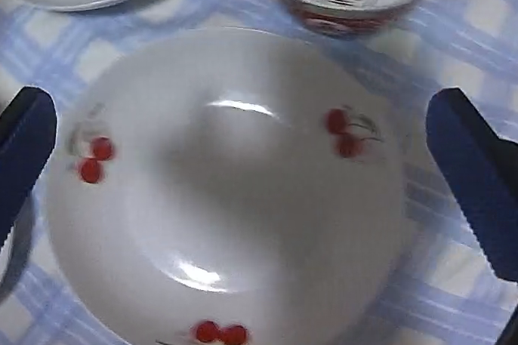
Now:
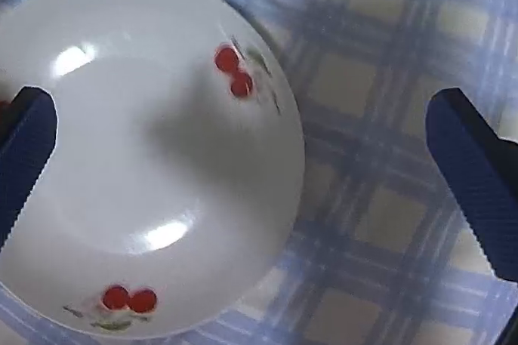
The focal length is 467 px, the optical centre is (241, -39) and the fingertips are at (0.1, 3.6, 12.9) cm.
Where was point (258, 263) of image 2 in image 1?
[352, 309]
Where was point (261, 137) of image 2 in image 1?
[363, 195]
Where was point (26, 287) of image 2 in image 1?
[113, 318]
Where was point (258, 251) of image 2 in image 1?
[352, 298]
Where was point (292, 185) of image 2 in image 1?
[389, 242]
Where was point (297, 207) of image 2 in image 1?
[392, 262]
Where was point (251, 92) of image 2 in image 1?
[356, 154]
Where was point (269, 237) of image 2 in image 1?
[364, 287]
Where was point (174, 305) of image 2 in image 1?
[267, 341]
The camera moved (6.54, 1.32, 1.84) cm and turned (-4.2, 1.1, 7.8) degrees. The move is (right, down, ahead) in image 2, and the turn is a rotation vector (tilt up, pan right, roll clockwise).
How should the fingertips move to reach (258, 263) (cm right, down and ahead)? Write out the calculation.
In image 1: (352, 309)
Lens distortion: too large to triangulate
Depth ≈ 17.0 cm
Right of the camera ≈ 0.7 cm
Down from the camera ≈ 13.0 cm
Offset = (right, down, depth) - fingertips = (0.7, 13.0, 17.0) - (0.1, 3.6, 12.9) = (0.6, 9.4, 4.1) cm
Between the fingers? no
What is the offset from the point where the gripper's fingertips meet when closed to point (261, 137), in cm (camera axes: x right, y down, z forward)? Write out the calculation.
In image 1: (363, 195)
Lens distortion: too large to triangulate
Depth ≈ 21.3 cm
Right of the camera ≈ 1.0 cm
Down from the camera ≈ 8.5 cm
Offset = (right, down, depth) - fingertips = (1.0, 8.5, 21.3) - (0.1, 3.6, 12.9) = (0.9, 4.9, 8.4) cm
Between the fingers? no
